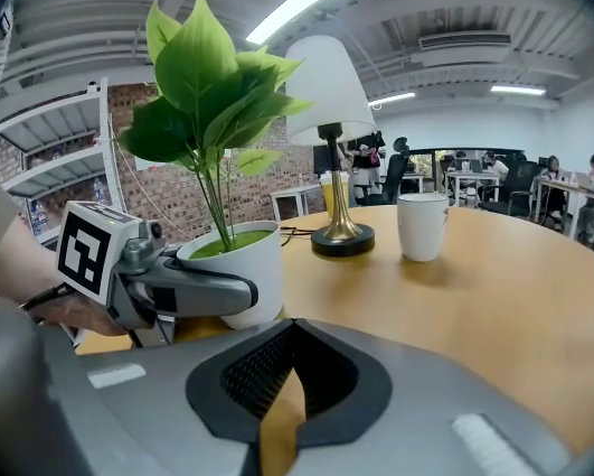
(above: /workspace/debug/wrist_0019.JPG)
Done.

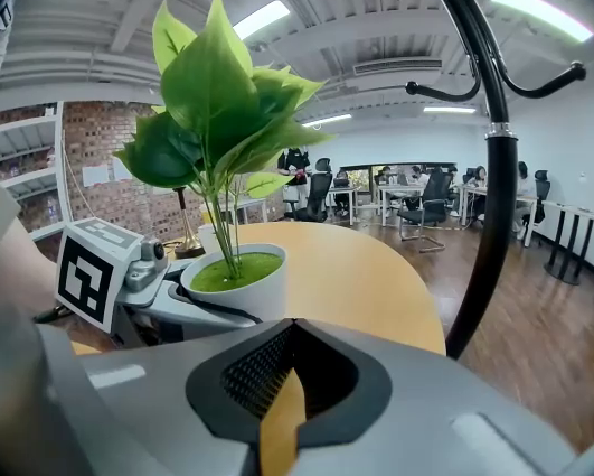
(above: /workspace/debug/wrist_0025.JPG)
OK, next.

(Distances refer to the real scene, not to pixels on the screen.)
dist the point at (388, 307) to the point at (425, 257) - 219.7 cm.
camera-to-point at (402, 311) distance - 20.5 cm.
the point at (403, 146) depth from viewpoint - 401.8 cm.
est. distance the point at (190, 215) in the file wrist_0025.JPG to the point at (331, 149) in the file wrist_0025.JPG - 434.5 cm.
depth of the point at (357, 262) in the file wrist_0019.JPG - 27.0 cm.
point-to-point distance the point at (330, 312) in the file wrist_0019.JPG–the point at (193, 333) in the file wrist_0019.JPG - 16.4 cm.
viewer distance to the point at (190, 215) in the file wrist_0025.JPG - 233.0 cm.
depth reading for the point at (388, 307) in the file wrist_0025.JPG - 21.9 cm.
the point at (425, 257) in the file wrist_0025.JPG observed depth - 184.8 cm.
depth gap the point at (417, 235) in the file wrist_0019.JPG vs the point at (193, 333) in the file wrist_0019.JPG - 3.2 cm.
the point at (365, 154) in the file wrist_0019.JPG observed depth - 205.4 cm.
